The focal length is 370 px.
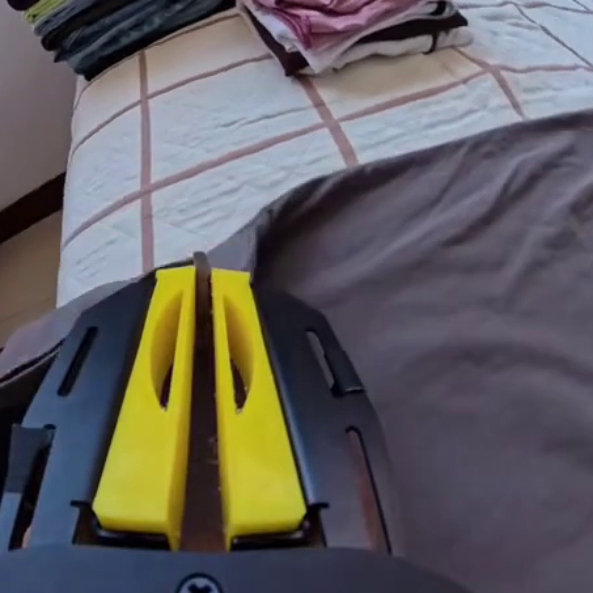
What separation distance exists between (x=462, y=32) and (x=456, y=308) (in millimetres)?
354

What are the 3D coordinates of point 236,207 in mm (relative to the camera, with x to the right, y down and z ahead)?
(-46, -71, 284)

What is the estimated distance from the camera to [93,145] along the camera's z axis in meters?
0.387

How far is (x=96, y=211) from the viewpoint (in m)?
0.326

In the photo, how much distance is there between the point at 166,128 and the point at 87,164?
0.378ft

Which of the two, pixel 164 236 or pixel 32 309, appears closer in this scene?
pixel 164 236

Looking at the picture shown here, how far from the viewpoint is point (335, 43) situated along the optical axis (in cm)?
31.8

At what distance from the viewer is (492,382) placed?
0.197 metres

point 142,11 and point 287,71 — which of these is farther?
point 142,11

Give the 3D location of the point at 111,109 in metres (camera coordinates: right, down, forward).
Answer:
(-0.232, -0.256, 0.412)

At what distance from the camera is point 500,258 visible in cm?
23.6

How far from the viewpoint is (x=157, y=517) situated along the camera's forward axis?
0.054 metres

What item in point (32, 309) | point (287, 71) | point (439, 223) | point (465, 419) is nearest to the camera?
point (465, 419)

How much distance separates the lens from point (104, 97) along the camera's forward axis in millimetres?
439

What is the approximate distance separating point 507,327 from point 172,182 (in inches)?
11.32

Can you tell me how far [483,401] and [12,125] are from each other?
1355 millimetres

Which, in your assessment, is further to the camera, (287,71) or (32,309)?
(32,309)

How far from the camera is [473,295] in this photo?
22.7 cm

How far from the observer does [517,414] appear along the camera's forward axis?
187mm

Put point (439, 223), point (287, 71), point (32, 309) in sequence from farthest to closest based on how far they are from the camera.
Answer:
point (32, 309) → point (287, 71) → point (439, 223)

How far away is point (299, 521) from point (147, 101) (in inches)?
18.50

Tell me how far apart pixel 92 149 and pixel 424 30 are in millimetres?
409

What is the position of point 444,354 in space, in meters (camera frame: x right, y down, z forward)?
(0.088, 0.032, 0.210)
